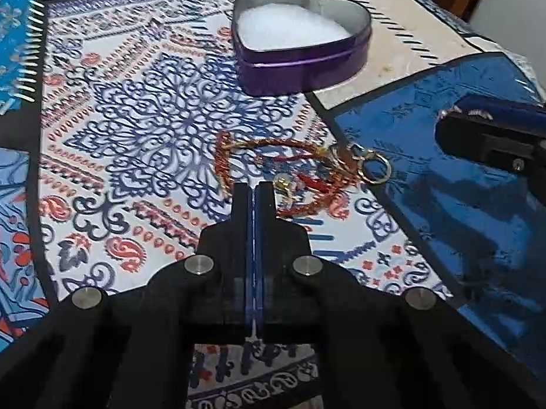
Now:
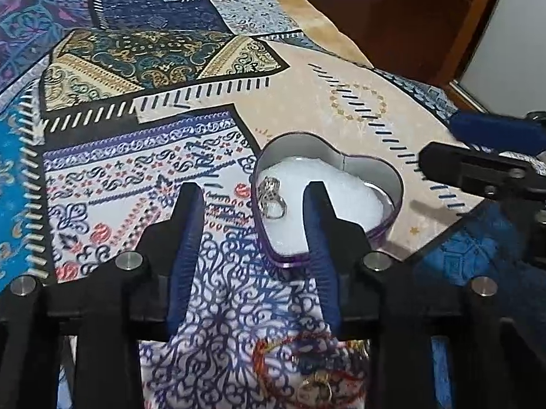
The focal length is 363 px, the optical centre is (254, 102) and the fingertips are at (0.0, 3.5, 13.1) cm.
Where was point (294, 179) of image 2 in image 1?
[271, 15]
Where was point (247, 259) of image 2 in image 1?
[222, 77]
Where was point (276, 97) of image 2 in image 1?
out of view
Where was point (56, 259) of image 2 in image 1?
[46, 71]
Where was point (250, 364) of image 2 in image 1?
[213, 163]
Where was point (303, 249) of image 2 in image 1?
[275, 49]
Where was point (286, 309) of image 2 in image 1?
[255, 117]
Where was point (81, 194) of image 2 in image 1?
[79, 33]
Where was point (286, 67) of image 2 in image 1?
out of view
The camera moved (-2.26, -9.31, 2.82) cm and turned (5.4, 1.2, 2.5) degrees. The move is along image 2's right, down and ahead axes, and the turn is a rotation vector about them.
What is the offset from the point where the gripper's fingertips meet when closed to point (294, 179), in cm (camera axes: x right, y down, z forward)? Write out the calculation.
Same point in image 1: (271, 15)
Lens distortion: small
With the camera's turn undone = (271, 15) rotated by (-5.4, -1.2, -2.5) degrees = (260, 50)
Shift in y = 50 - 179 = -129 px
Pixels from centre = 50 - 102 = -52 px
Depth = (focal length · move down - pixels from centre · move ahead) / shift = (363 · (-9.31) - (-52) · 2.82) / (-129) = (-3379.53 - (-146.64)) / (-129) = -3232.89 / (-129) = 25.1 cm
Right of the camera = (x - centre x) · depth / focal length = (294 - 254) · 25.1 / 363 = 2.8 cm
Down from the camera = (y - centre y) · depth / focal length = (179 - 102) · 25.1 / 363 = 5.3 cm
From the fingertips = (right, down, depth) - fingertips = (2.8, 5.3, 25.1) - (0.0, 3.5, 13.1) = (2.8, 1.8, 12.0) cm
Between the fingers? no
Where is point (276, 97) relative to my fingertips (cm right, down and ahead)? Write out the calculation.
Same point in image 1: out of view, so can't triangulate
Estimated depth ≈ 33.6 cm
Right of the camera = (x - centre x) · depth / focal length = (276 - 254) · 33.6 / 363 = 2.0 cm
Down from the camera = (y - centre y) · depth / focal length = (97 - 102) · 33.6 / 363 = -0.5 cm
From the fingertips = (right, down, depth) - fingertips = (2.0, -0.5, 33.6) - (0.0, 3.5, 13.1) = (2.0, -4.0, 20.5) cm
Between the fingers? no
